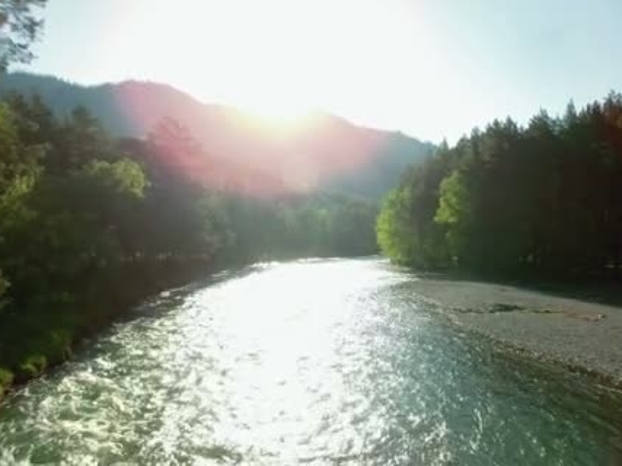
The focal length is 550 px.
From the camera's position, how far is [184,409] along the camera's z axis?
2165 centimetres

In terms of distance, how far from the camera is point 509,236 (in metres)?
75.0

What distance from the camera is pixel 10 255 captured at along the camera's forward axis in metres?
42.3

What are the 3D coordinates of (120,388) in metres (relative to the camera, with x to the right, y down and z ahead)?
(-8.53, 6.95, 24.97)

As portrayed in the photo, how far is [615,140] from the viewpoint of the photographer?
62937 mm

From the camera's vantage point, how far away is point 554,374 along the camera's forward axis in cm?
2498

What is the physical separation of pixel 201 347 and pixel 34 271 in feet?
62.4

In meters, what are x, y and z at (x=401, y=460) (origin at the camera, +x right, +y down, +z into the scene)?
(2.71, 6.83, 16.38)

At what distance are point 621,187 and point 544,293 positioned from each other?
716 inches

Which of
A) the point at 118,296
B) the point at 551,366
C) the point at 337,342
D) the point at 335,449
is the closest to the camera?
the point at 335,449

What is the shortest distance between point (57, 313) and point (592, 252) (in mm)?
59132

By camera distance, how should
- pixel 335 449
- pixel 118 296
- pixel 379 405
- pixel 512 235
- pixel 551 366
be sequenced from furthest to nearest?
pixel 512 235, pixel 118 296, pixel 551 366, pixel 379 405, pixel 335 449

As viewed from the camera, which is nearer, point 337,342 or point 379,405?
point 379,405

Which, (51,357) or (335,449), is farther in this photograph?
(51,357)

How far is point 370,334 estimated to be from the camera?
119ft

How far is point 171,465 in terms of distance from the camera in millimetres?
16490

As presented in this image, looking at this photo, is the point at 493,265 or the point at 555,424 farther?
the point at 493,265

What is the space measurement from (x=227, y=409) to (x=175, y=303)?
3260cm

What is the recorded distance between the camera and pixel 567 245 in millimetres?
67752

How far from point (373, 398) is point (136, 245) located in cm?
5530

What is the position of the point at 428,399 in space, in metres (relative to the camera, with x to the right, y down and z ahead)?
(4.78, 6.75, 22.08)

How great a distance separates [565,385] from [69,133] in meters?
70.4

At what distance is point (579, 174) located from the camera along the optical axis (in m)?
67.0
